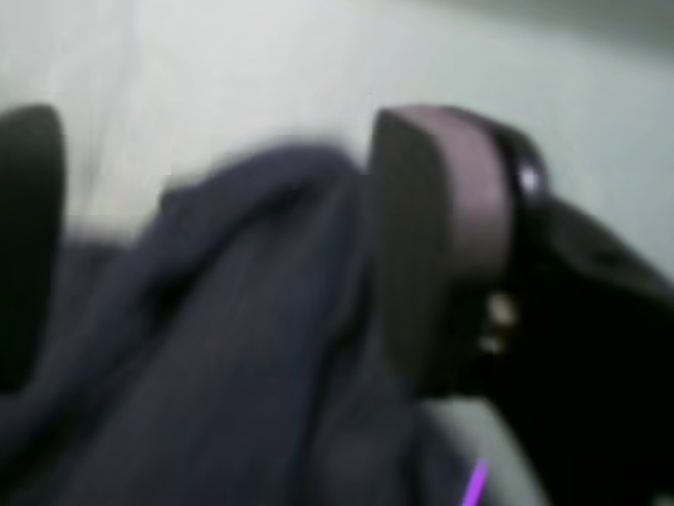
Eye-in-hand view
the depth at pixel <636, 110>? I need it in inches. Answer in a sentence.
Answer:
In this image, the depth of pixel <636, 110> is roughly 15.2 in.
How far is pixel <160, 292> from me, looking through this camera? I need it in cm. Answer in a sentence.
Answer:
The camera sees pixel <160, 292> at a depth of 28.8 cm.
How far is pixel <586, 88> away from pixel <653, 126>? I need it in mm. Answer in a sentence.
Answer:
The real-world distance between pixel <586, 88> and pixel <653, 126> is approximately 39 mm.
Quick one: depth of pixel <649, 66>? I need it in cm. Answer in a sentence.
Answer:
Seen from the camera, pixel <649, 66> lies at a depth of 40.0 cm.
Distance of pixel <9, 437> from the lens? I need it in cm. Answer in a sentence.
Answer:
Pixel <9, 437> appears at a camera distance of 24.9 cm.
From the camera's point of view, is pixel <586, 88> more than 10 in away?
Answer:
Yep.
